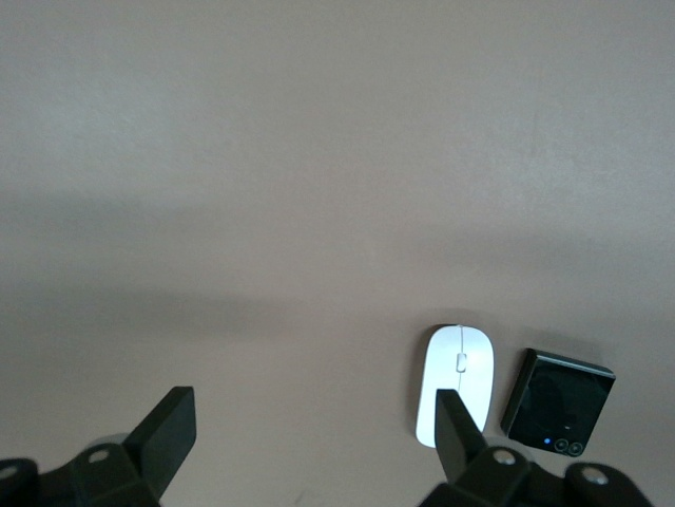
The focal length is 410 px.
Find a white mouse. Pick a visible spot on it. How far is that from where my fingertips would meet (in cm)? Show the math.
Where the fingertips would meet: at (315, 412), depth ≈ 16.4 cm
White mouse: at (460, 356), depth ≈ 32.5 cm
Forward = object depth - fingertip depth = 32.5 - 16.4 = 16.1 cm
Right of the fingertips ≈ 10.6 cm
Down from the fingertips ≈ 1.6 cm
Total distance = √(forward² + right² + down²) = √(16.1² + 10.6² + 1.6²) = 19.3 cm
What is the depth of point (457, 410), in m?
0.133
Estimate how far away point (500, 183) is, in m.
0.323
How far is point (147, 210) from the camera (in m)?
0.327
